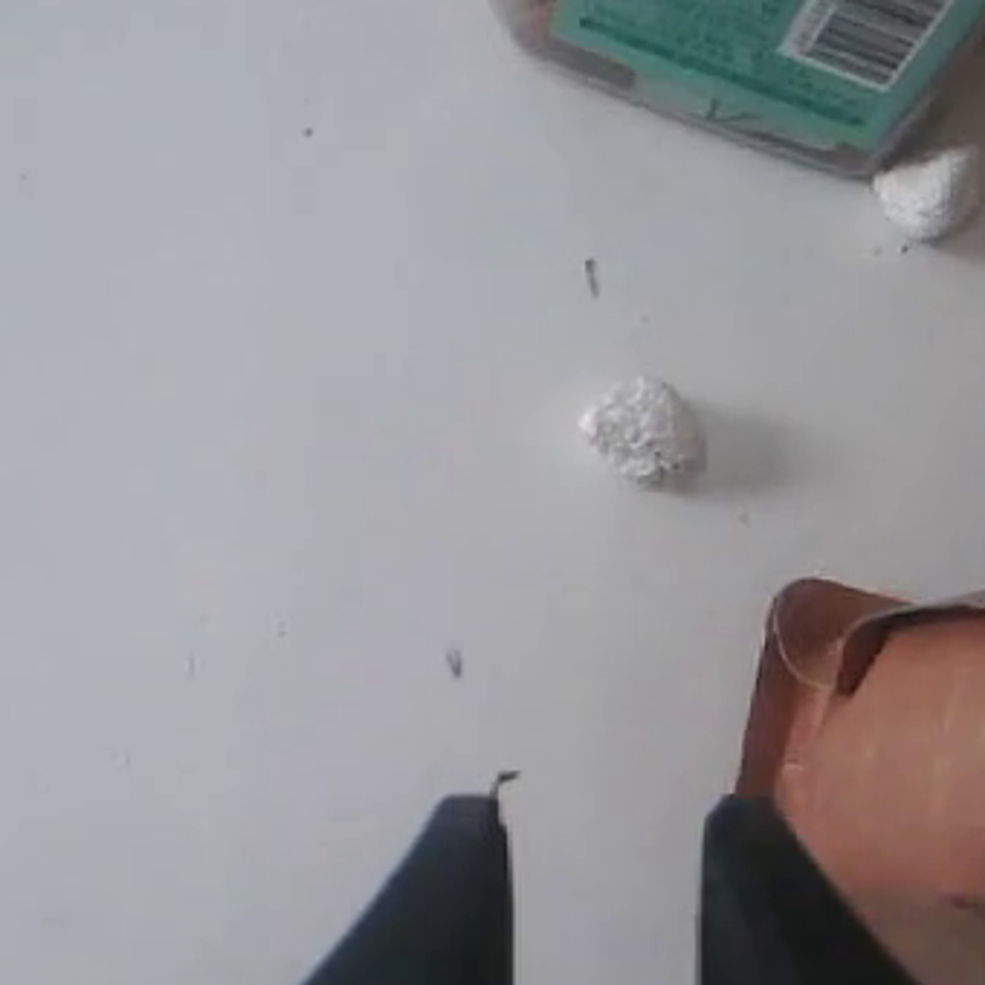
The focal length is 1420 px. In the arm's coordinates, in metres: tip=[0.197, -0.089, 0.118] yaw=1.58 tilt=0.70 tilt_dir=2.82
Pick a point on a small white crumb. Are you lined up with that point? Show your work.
Small white crumb: at (641, 427)
Where the gripper would land, going straight down: (416, 924)
Error right in the image ≈ 0.034 m
Error up in the image ≈ 0.081 m
Image right, in the arm's axes = (cos(yaw), sin(yaw)) = (cos(1.58), sin(1.58)) = (-0.009, 1.000)
Image up, in the arm's axes = (-sin(yaw), cos(yaw)) = (-1.000, -0.009)
Move = error right × image right + error up × image up = 0.034 × (-0.009, 1.000) + 0.081 × (-1.000, -0.009) = (-0.081, 0.033) m
Goal = tip + move = (0.197, -0.089) + (-0.081, 0.033) = (0.116, -0.056) m
Distance to move = √((-0.081)² + 0.033²) = 0.087 m
Lined up (within 0.02 m)? 0.087 ≥ 0.02, so no
